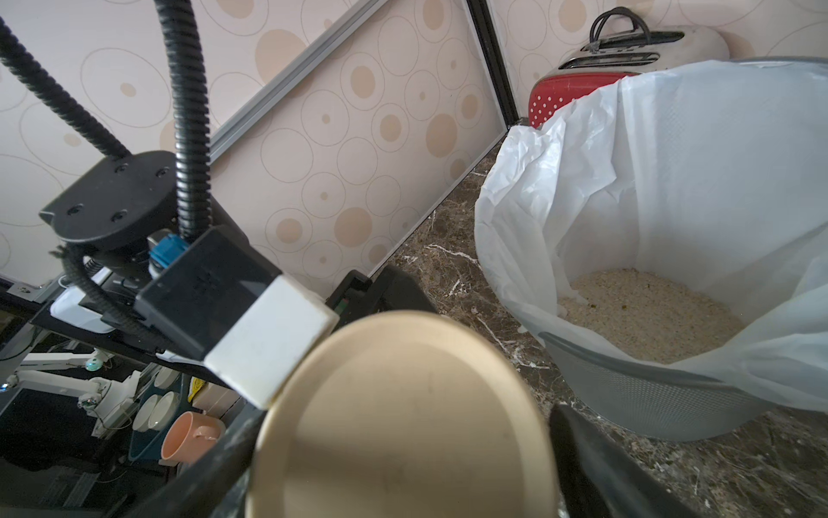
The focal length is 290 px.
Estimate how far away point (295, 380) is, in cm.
7.8
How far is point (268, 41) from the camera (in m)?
0.528
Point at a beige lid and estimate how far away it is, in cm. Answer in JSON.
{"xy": [403, 427], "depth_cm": 7.6}
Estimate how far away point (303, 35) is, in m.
0.552
